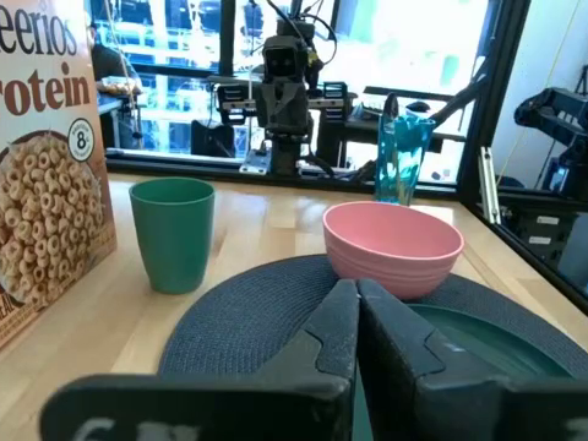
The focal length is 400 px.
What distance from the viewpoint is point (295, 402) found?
3.5cm

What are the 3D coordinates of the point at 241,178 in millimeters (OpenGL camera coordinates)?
(-98, 81, -767)

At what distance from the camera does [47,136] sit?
34.1 cm

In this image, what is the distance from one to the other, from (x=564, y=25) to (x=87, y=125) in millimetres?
3736

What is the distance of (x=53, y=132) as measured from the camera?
347mm

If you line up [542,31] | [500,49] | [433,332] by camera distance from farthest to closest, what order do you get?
1. [542,31]
2. [500,49]
3. [433,332]

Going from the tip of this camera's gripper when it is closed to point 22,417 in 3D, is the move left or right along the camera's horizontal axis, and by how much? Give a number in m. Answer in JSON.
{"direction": "left", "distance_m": 0.194}

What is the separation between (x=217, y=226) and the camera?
1.888ft

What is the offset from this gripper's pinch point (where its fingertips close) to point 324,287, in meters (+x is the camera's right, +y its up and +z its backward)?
(0.018, -0.054, -0.329)

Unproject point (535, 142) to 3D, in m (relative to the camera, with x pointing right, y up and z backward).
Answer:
(2.075, 0.667, -3.272)

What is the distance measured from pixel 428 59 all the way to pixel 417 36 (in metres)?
0.211

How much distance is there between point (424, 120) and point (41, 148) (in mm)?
522

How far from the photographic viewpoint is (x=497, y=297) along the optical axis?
0.445 m

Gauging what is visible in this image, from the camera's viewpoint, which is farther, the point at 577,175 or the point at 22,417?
the point at 577,175

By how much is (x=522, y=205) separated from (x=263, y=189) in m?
0.524

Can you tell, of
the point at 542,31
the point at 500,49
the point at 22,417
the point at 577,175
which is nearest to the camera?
the point at 22,417

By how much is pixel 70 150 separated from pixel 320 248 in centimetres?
30.9

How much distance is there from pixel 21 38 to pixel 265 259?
31.2 centimetres

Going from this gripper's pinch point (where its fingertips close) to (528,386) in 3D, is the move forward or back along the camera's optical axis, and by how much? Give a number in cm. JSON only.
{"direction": "back", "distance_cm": 7.5}

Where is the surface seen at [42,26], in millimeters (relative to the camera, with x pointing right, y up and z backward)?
(-197, 152, -320)

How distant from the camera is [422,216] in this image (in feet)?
1.542

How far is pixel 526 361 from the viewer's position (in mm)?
325

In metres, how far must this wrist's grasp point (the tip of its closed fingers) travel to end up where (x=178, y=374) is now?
0.243

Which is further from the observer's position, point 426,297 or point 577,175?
point 577,175

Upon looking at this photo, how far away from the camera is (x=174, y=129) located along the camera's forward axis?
3387 mm

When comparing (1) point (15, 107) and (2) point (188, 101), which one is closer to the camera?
(1) point (15, 107)

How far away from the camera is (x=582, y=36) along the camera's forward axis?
2.961m
